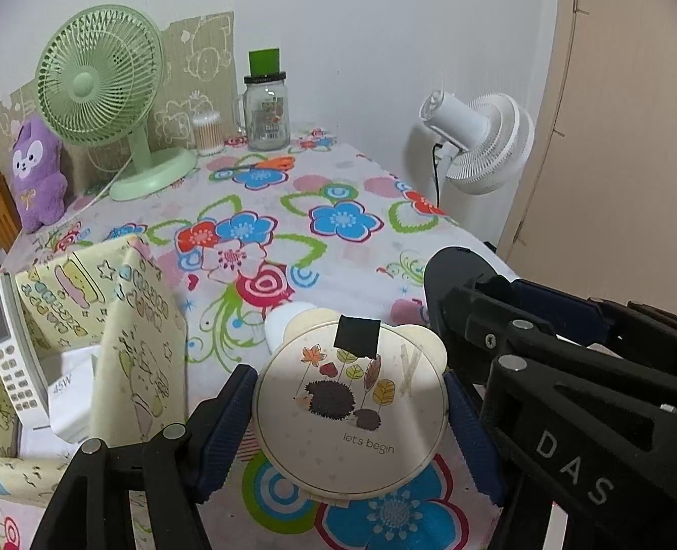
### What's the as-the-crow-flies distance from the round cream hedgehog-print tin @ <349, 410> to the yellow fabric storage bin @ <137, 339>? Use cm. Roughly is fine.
11 cm

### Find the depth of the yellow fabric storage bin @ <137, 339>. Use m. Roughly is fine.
0.14 m

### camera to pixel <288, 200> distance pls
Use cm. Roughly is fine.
38 cm

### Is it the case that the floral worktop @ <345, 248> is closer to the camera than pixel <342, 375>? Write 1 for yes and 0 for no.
0

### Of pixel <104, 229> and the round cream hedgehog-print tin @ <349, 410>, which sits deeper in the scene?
Pixel <104, 229>

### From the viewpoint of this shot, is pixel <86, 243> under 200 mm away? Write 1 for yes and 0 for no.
0

